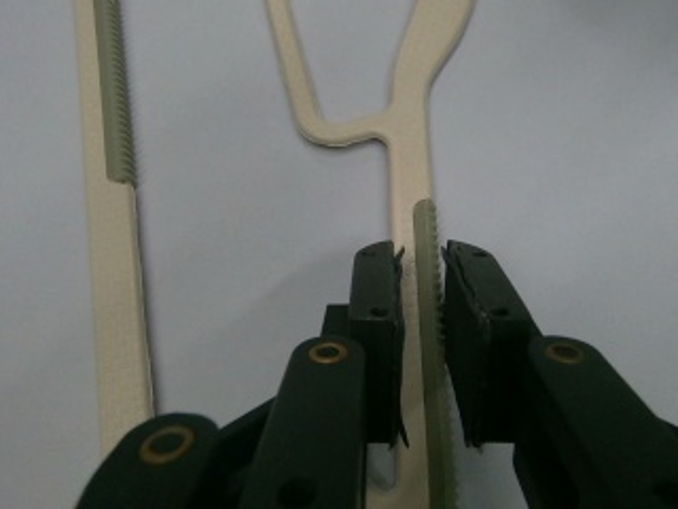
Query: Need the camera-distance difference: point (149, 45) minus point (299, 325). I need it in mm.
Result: 48
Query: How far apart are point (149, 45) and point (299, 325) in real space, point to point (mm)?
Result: 102
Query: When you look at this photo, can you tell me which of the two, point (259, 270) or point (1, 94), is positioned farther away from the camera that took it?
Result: point (1, 94)
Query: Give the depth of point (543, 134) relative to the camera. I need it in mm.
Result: 121
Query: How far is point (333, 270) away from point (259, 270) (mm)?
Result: 24
